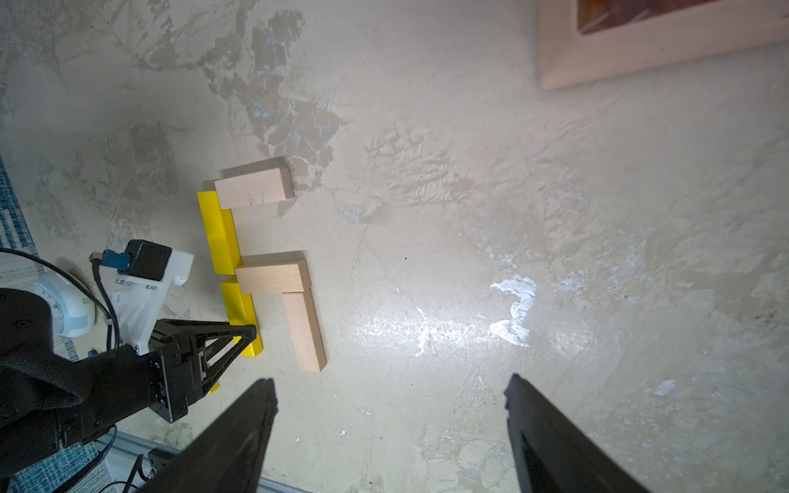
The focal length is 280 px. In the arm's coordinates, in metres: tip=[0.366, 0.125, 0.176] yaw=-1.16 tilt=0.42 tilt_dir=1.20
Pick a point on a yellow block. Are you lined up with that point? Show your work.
Yellow block: pixel (218, 220)
Spot straight below the gripper: (447, 273)
Offset right in the picture ≈ -0.250 m
Offset up in the picture ≈ 0.039 m
Picture right, in the arm's axes = (cos(yaw), sin(yaw)) = (cos(-1.16), sin(-1.16)) = (0.399, -0.917)
Picture up, in the arm's axes = (-sin(yaw), cos(yaw)) = (0.917, 0.399)
Move = offset right × picture right + offset up × picture up = -0.250 × (0.399, -0.917) + 0.039 × (0.917, 0.399) = (-0.064, 0.245) m
Target = tip + move = (0.366, 0.125) + (-0.064, 0.245) = (0.302, 0.370) m
Length of the move = √((-0.064)² + 0.245²) = 0.253 m
Lined up (within 0.02 m)? 0.253 ≥ 0.02, so no
